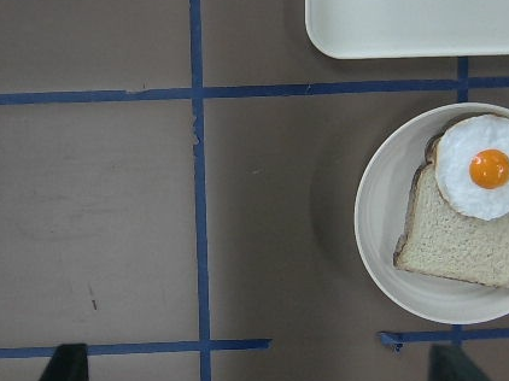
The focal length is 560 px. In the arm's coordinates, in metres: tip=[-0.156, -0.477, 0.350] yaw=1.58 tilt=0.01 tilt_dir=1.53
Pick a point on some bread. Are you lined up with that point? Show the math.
Bread: at (444, 242)
Spot straight below the gripper: (220, 178)
Error right in the image ≈ 0.202 m
Error up in the image ≈ -0.060 m
Image right, in the arm's axes = (cos(yaw), sin(yaw)) = (cos(1.58), sin(1.58)) = (-0.009, 1.000)
Image up, in the arm's axes = (-sin(yaw), cos(yaw)) = (-1.000, -0.009)
Move = error right × image right + error up × image up = 0.202 × (-0.009, 1.000) + (-0.060) × (-1.000, -0.009) = (0.058, 0.203) m
New position = tip + move = (-0.156, -0.477) + (0.058, 0.203) = (-0.098, -0.274) m
Distance to move = √(0.058² + 0.203²) = 0.211 m
Lined up (within 0.02 m)? 0.211 ≥ 0.02, so no
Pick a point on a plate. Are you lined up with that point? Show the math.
Plate: at (433, 299)
Spot straight below the gripper: (220, 178)
Error right in the image ≈ 0.198 m
Error up in the image ≈ -0.116 m
Image right, in the arm's axes = (cos(yaw), sin(yaw)) = (cos(1.58), sin(1.58)) = (-0.009, 1.000)
Image up, in the arm's axes = (-sin(yaw), cos(yaw)) = (-1.000, -0.009)
Move = error right × image right + error up × image up = 0.198 × (-0.009, 1.000) + (-0.116) × (-1.000, -0.009) = (0.114, 0.199) m
New position = tip + move = (-0.156, -0.477) + (0.114, 0.199) = (-0.042, -0.278) m
Distance to move = √(0.114² + 0.199²) = 0.229 m
Lined up (within 0.02 m)? 0.229 ≥ 0.02, so no
